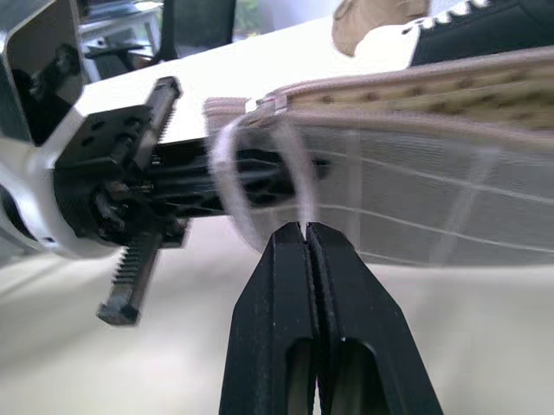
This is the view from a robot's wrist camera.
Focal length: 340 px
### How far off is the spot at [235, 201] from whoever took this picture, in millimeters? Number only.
113

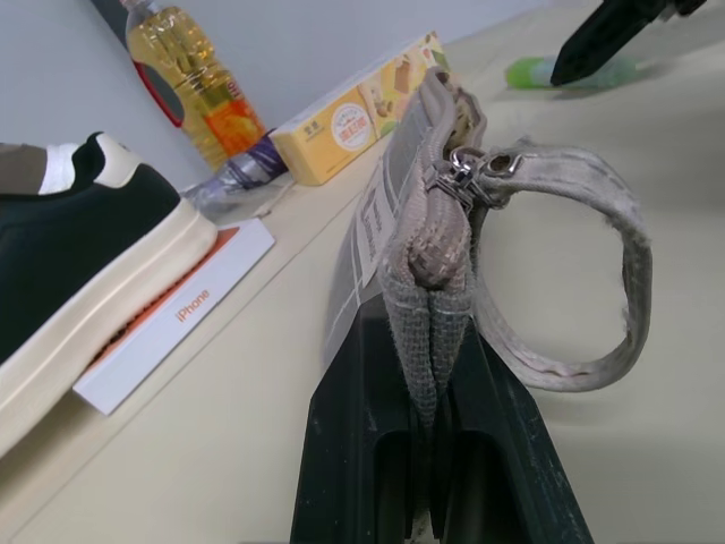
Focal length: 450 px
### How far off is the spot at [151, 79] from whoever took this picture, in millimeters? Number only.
556

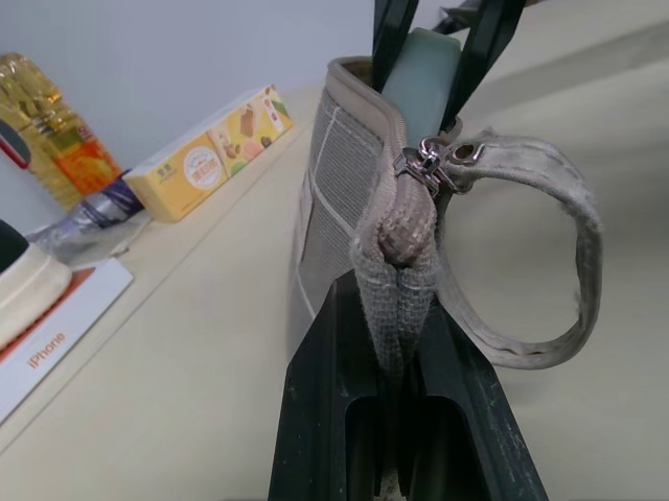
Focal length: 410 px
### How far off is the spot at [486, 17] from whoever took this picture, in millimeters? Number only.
138

